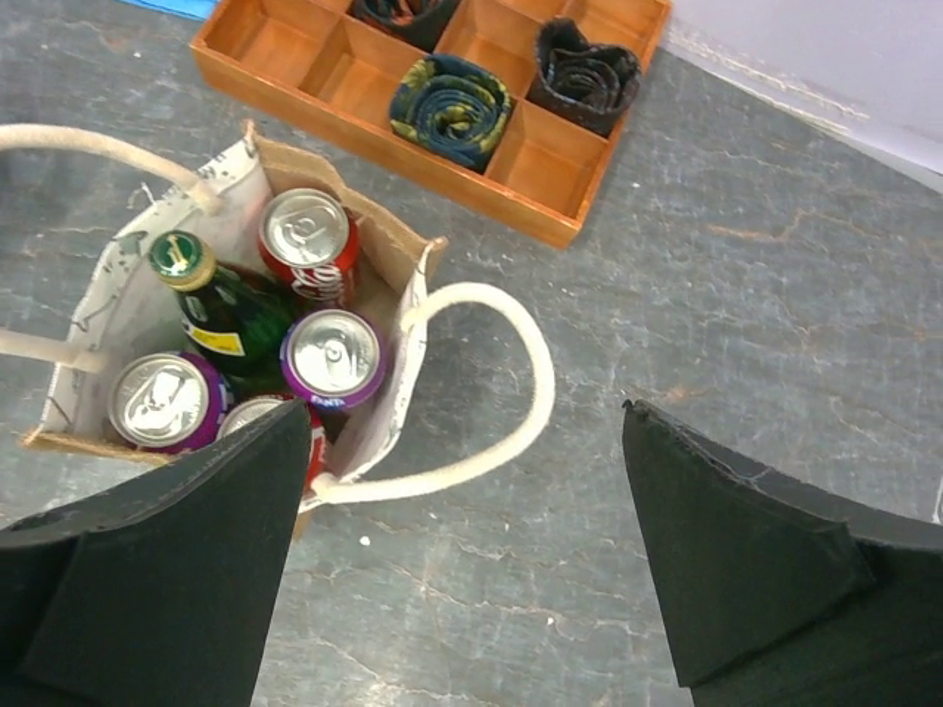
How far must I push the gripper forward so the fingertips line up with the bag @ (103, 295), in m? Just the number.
0.135

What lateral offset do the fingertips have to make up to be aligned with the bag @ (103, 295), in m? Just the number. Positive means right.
-0.193

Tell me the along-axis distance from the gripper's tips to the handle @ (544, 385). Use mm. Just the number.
73

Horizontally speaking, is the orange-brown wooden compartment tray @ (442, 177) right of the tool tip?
No

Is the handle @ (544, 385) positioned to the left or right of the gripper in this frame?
right

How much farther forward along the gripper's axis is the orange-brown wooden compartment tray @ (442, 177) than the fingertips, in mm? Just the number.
335

